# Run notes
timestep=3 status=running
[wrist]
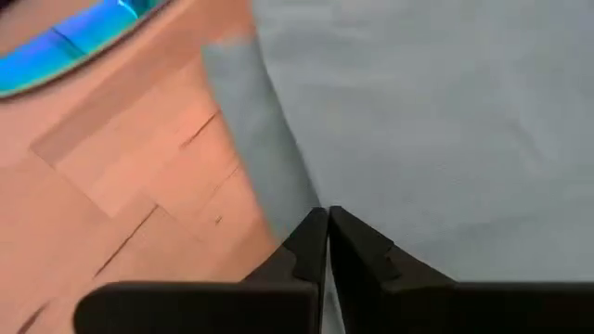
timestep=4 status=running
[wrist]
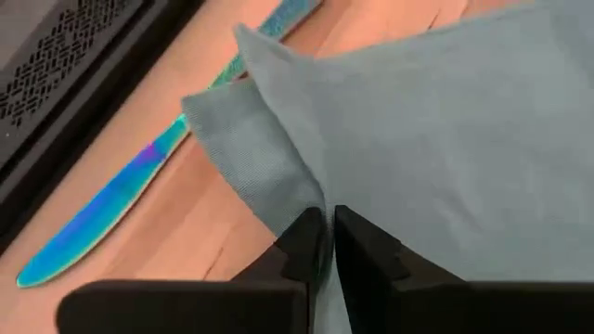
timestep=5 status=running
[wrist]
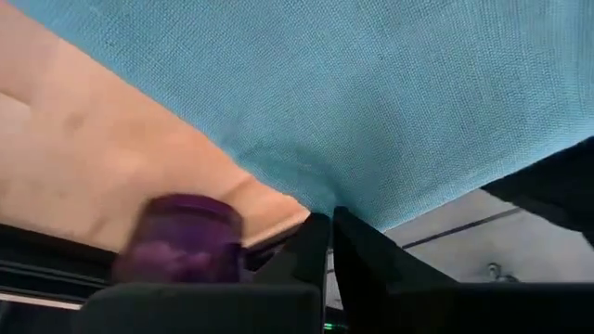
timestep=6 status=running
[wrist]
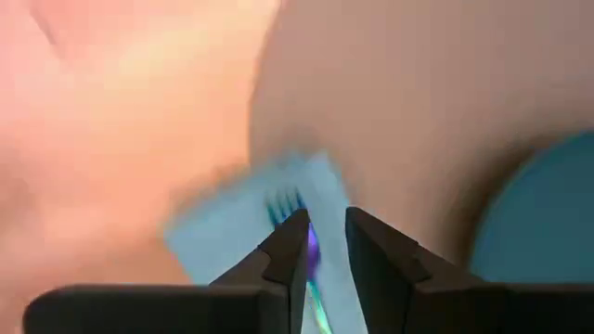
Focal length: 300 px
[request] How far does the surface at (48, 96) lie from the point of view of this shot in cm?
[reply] Approximately 20.1 cm.
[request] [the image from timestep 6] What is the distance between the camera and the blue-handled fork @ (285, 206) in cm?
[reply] Approximately 19.1 cm.
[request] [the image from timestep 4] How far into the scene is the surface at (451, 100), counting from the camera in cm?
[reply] Approximately 15.5 cm.
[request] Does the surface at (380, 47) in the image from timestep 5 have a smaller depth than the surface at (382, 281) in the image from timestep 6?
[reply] No.
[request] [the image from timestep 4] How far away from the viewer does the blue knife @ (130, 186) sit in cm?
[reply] Approximately 15.6 cm.
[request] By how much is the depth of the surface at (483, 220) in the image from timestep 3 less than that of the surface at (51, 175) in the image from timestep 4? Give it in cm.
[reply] 2.4 cm.
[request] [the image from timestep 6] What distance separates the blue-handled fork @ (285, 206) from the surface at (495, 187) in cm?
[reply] Approximately 15.5 cm.
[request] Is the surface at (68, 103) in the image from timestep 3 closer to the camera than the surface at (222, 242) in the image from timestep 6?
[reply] Yes.
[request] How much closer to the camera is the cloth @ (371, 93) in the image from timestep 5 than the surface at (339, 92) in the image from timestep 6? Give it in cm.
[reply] 10.0 cm.
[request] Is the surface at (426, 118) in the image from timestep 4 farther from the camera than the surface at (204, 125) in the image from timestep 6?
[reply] No.
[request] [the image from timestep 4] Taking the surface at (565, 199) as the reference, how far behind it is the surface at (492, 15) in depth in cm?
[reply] Approximately 2.9 cm.
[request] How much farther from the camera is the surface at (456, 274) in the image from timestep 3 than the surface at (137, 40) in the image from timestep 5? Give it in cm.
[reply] 3.7 cm.
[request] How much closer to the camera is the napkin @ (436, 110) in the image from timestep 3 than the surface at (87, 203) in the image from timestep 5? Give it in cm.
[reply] 2.8 cm.
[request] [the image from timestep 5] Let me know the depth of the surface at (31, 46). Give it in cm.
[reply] Approximately 9.5 cm.
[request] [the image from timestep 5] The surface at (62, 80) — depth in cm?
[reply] Approximately 10.5 cm.
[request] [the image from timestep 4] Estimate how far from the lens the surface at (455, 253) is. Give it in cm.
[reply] Approximately 13.8 cm.
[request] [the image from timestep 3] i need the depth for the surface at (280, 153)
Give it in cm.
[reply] Approximately 13.0 cm.
